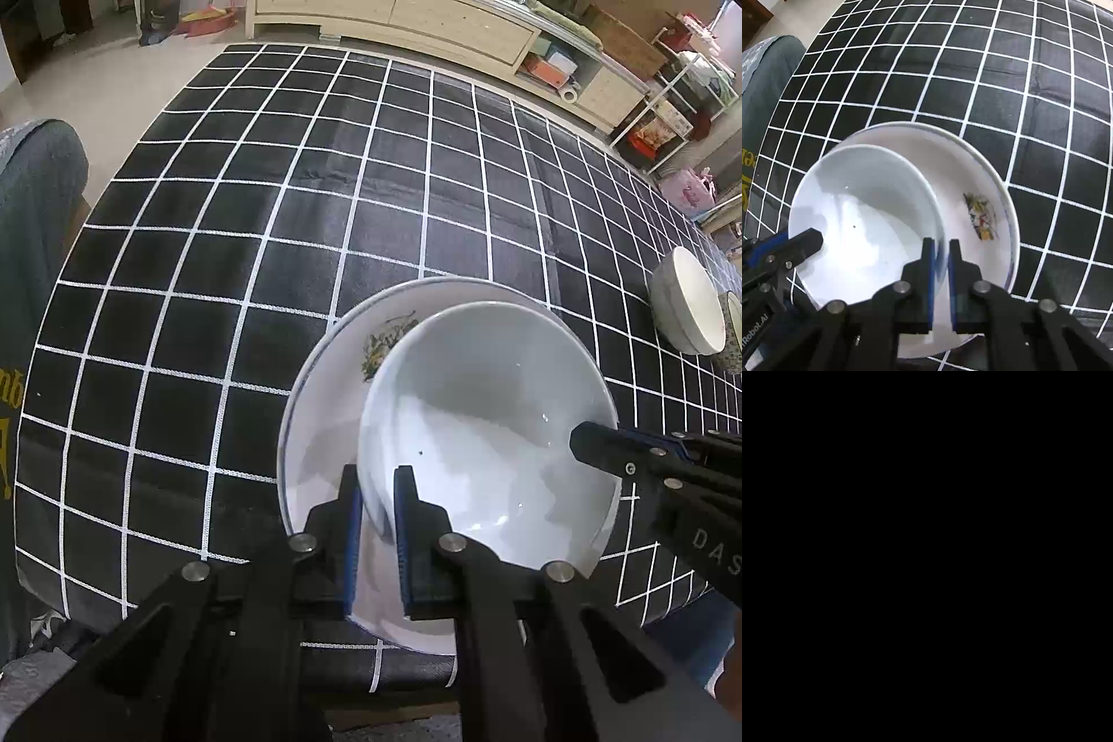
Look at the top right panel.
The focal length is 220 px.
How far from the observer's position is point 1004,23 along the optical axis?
0.685 ft

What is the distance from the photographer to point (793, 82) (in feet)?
0.935

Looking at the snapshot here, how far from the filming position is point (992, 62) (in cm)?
20.4

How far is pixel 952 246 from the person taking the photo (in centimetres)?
10.9

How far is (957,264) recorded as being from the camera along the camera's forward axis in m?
0.095

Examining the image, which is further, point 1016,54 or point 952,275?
point 1016,54

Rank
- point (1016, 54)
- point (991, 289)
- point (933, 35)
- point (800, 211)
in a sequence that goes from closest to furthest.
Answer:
point (991, 289) → point (800, 211) → point (1016, 54) → point (933, 35)

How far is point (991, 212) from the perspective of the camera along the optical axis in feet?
0.464

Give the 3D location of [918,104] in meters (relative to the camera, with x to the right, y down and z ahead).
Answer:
(-0.010, -0.086, 0.217)

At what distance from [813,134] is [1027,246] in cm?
27.9

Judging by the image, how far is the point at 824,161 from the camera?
0.448ft

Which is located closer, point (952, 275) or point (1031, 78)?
point (952, 275)

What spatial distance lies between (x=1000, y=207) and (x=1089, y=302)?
151mm

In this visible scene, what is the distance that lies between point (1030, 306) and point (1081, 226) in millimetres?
140

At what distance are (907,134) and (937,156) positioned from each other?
0.029 meters

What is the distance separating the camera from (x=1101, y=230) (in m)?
0.153

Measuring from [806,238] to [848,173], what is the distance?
0.188 feet

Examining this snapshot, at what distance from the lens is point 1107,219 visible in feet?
0.501

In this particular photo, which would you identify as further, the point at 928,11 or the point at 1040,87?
the point at 928,11

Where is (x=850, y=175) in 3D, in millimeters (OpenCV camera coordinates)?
(-55, -8, 148)

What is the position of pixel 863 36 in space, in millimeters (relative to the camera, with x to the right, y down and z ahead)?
(-101, -227, 260)

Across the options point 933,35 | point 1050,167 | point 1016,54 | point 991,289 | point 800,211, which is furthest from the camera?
point 933,35

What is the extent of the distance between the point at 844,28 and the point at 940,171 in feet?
1.067
